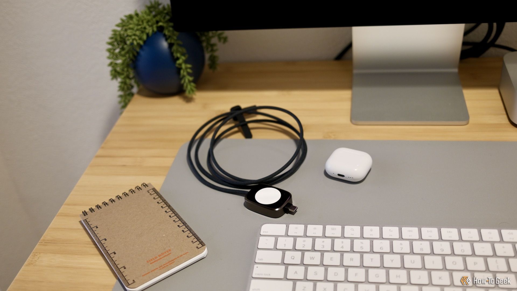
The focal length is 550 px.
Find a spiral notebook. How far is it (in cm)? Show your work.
Pixel: (142, 236)
Edge pixels: (84, 211), (193, 262)
Span in pixels = sqrt((193 - 84)^2 + (262 - 211)^2) = 120 px
Real span: about 12.6 cm
Depth = focal length * real span / span in pixels = 550 * 12.6 / 120 = 57.8 cm
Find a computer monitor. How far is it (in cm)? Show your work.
Pixel: (383, 63)
Edge pixels: (174, 9), (459, 86)
Span in pixels = sqrt((459 - 174)^2 + (86 - 9)^2) = 295 px
Real span: about 39.3 cm
Depth = focal length * real span / span in pixels = 550 * 39.3 / 295 = 73.3 cm
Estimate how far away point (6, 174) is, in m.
0.86
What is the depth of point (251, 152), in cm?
68.7
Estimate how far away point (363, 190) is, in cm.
61.0
